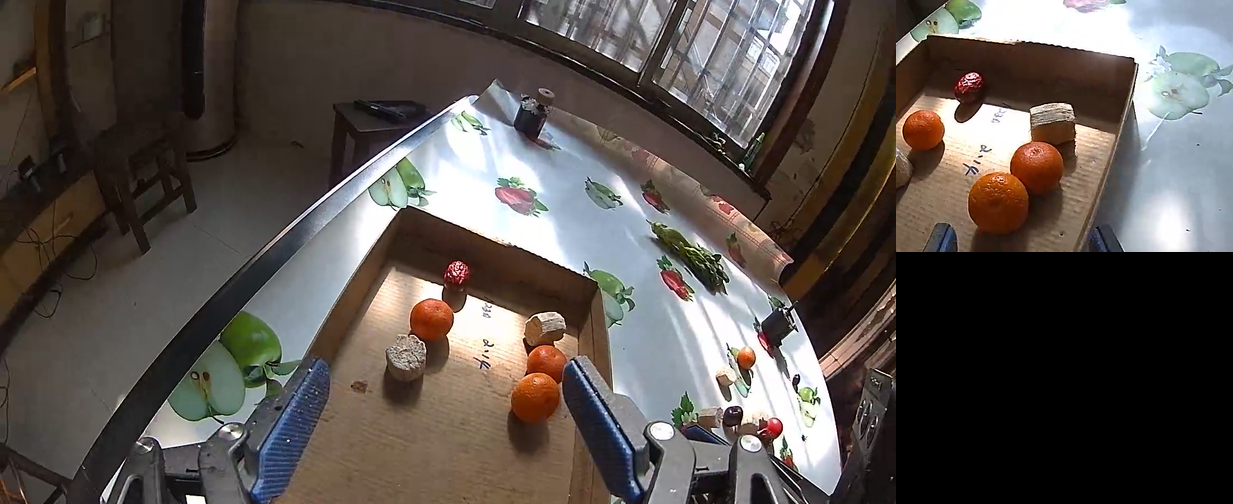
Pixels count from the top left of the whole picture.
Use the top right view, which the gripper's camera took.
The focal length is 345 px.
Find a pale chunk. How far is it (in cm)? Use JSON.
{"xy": [1053, 123], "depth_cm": 22.4}
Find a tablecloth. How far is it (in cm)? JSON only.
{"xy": [1195, 148], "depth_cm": 21.8}
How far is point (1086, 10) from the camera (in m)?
0.359
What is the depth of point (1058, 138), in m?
0.230
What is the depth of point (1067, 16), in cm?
36.0
